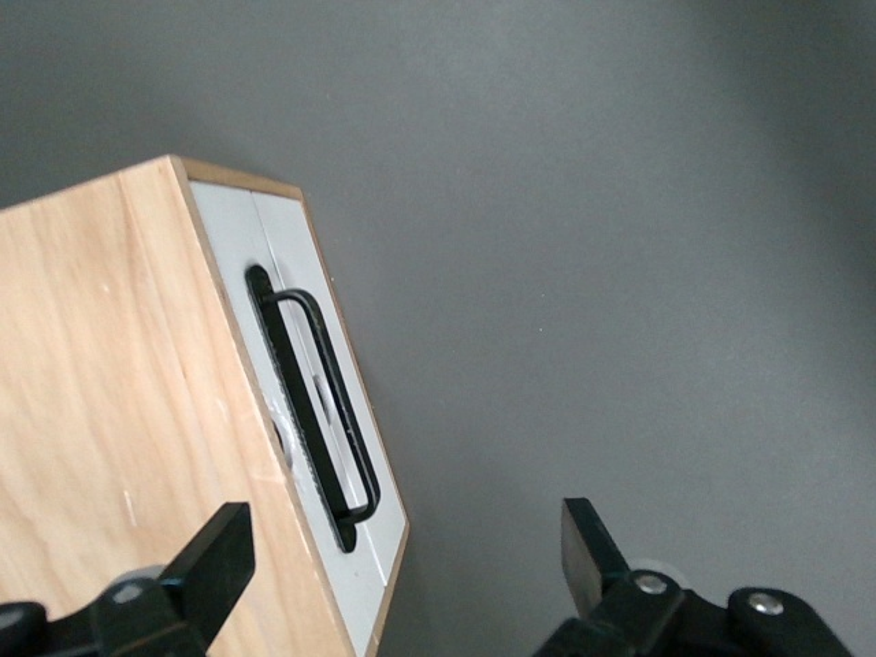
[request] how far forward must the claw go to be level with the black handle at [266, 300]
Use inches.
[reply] about 7.1 inches
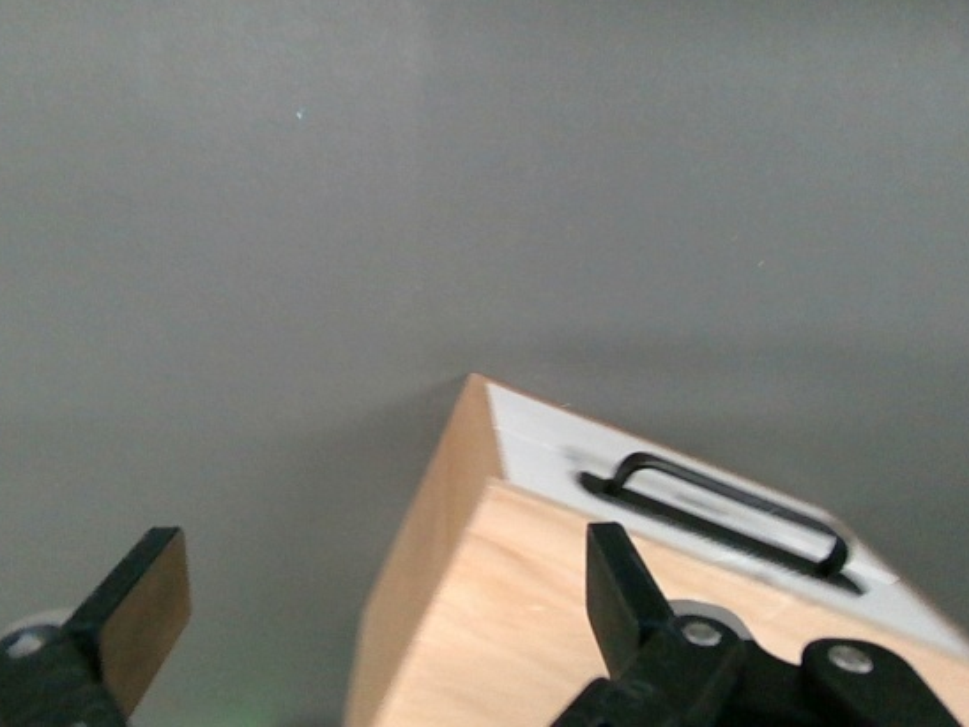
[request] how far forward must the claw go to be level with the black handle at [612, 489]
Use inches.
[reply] about 10.3 inches
